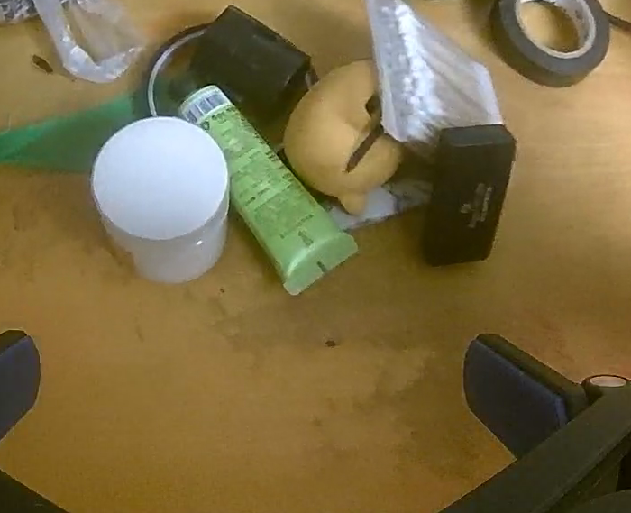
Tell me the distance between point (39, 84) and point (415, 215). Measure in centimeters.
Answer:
roughly 20.7 cm
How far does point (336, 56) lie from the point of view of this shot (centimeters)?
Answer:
Maybe 35.7 cm.
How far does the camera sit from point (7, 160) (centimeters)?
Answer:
Its depth is about 30.7 cm.
